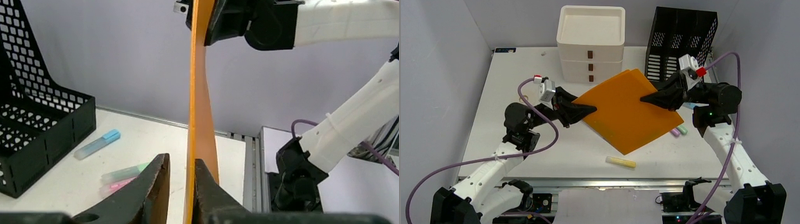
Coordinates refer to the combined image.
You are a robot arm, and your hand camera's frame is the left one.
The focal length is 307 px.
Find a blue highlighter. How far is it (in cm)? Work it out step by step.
Pixel: (98, 144)
Endpoints: (74, 157), (119, 131)
Apparent size = sqrt((119 - 74)^2 + (157 - 131)^2) = 52 px
True size ≈ 11.6 cm
Distance = focal length * true size / apparent size = 307 * 11.6 / 52 = 68.5 cm
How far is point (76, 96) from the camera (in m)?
0.702
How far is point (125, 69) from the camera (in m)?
0.814
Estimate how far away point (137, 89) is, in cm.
84.1
